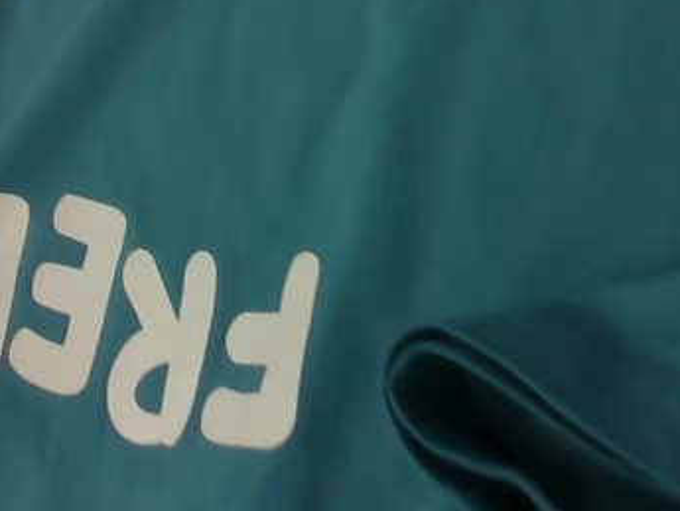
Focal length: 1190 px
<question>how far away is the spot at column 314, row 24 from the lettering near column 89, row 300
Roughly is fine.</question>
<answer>Roughly 4 inches.</answer>
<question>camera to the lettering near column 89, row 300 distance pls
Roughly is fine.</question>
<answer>Roughly 13 inches.</answer>
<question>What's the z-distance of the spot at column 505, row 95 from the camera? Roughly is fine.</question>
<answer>Roughly 10 inches.</answer>
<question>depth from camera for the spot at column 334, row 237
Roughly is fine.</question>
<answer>Roughly 11 inches.</answer>
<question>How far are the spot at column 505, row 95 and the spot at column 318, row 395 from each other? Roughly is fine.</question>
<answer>Roughly 3 inches.</answer>
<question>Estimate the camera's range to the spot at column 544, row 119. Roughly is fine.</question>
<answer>Roughly 10 inches.</answer>
